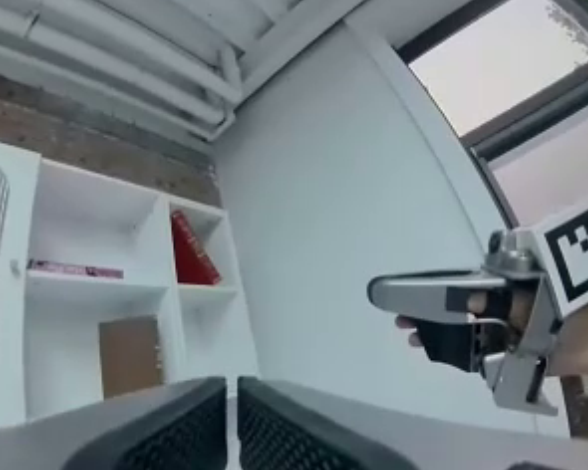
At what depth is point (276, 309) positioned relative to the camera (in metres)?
1.330

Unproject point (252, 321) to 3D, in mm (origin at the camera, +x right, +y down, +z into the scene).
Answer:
(-190, 414, 1391)

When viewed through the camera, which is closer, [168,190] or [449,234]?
[449,234]

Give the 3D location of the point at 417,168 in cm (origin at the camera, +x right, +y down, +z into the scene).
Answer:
(45.6, -24.0, 109.3)

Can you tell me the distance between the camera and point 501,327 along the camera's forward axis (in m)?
0.209

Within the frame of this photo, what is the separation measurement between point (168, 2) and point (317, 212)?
48.87 inches

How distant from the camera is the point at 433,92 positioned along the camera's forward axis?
1.370 metres

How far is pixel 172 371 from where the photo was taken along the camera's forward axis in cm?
73.8

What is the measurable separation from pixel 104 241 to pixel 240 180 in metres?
0.849

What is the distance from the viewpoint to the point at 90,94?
1.131 metres

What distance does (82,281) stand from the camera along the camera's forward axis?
1.970 ft

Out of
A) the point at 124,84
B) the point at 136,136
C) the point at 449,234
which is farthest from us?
the point at 136,136

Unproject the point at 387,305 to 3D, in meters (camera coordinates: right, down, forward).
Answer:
(0.073, 0.054, 0.231)

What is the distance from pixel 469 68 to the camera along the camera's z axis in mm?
1292

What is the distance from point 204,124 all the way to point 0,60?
1.038 m

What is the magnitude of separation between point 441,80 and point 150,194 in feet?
4.661

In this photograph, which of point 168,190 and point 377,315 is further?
point 168,190

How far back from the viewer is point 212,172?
1744 mm

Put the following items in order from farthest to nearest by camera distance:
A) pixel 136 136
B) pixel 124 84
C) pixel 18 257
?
pixel 136 136 > pixel 124 84 > pixel 18 257

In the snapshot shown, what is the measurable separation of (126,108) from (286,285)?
119.5 cm

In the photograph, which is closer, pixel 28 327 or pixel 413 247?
pixel 28 327

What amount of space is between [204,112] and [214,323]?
1.019 metres

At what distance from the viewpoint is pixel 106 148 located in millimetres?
1152
